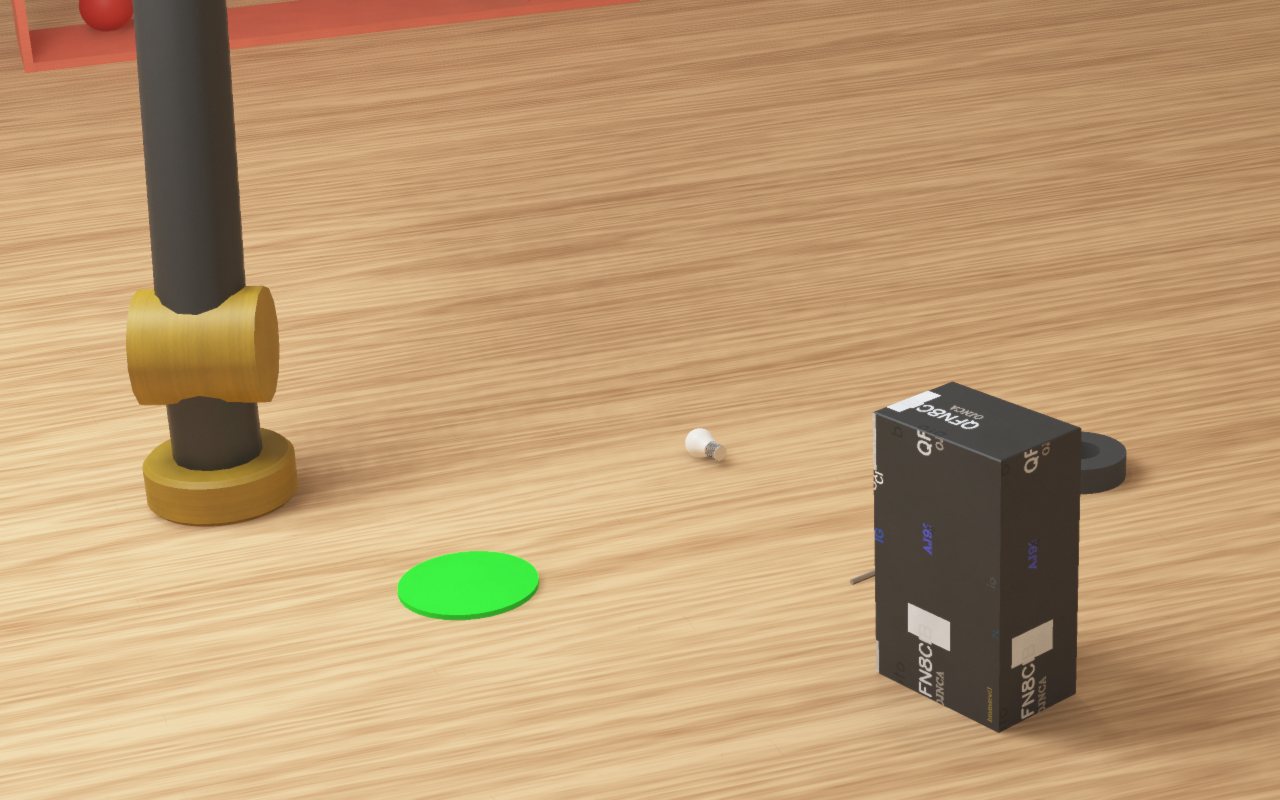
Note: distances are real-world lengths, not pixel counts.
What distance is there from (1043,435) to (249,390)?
604 millimetres

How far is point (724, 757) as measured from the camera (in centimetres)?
139.4

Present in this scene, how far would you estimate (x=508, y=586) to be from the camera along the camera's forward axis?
1.60 meters

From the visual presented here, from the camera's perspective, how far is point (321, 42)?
3.06 m

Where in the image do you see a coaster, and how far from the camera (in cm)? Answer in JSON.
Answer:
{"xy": [468, 585], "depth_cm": 160.6}

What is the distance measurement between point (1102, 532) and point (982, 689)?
0.909 feet

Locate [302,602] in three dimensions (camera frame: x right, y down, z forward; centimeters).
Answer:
(-22.5, 13.5, 160.4)

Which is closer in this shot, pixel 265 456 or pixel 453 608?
pixel 453 608

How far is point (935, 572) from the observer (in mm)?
1407

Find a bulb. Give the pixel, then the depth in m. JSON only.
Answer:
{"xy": [704, 445], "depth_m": 1.776}

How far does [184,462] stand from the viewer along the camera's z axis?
5.685 feet

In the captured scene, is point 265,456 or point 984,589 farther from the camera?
point 265,456

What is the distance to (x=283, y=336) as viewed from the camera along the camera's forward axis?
2076mm

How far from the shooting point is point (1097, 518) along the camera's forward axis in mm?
1663

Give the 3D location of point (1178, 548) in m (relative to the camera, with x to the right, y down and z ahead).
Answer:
(0.361, 0.100, 1.614)

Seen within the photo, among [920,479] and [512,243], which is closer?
[920,479]

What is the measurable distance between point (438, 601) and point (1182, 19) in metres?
1.69

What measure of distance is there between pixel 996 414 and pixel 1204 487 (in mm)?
363

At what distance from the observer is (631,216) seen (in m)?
2.34
